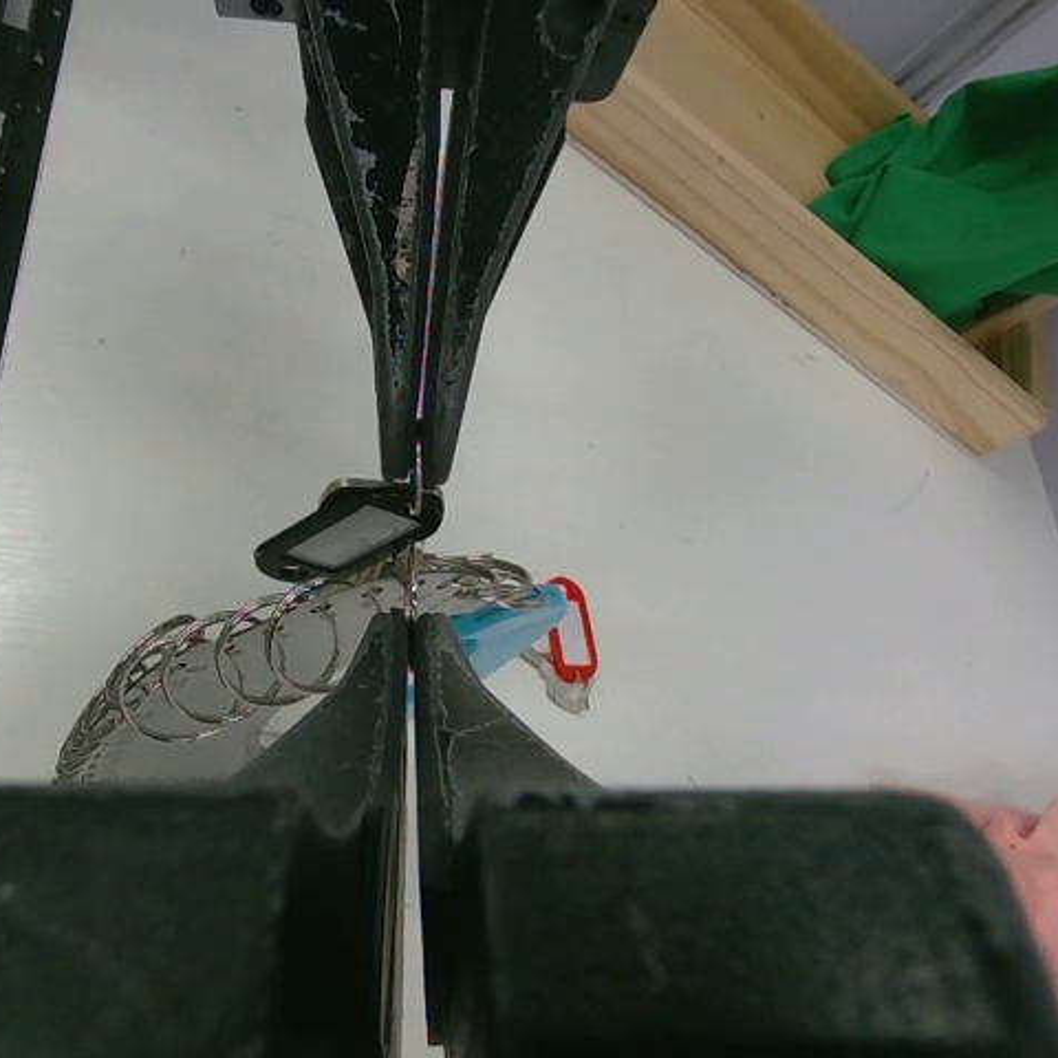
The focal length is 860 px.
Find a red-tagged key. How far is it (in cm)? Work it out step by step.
Position in the image: (569, 662)
Edges: (573, 580), (573, 682)
Apparent size = 682 - 580 = 102 px
True size ~ 4.7 cm
Distance = focal length * true size / apparent size = 860 * 4.7 / 102 = 39.6 cm
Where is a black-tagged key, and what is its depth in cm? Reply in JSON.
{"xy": [364, 523], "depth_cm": 15.1}
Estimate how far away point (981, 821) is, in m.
0.429
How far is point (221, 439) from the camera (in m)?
0.338
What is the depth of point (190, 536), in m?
0.318
